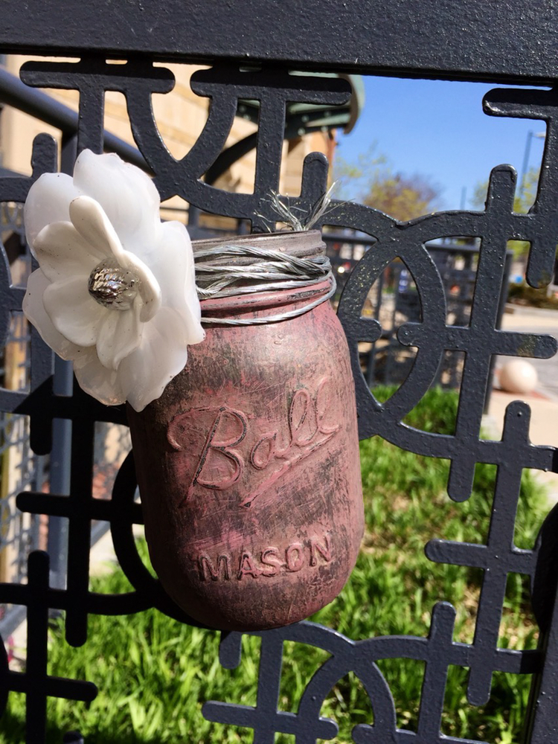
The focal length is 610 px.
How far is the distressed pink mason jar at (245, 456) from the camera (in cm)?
25.3
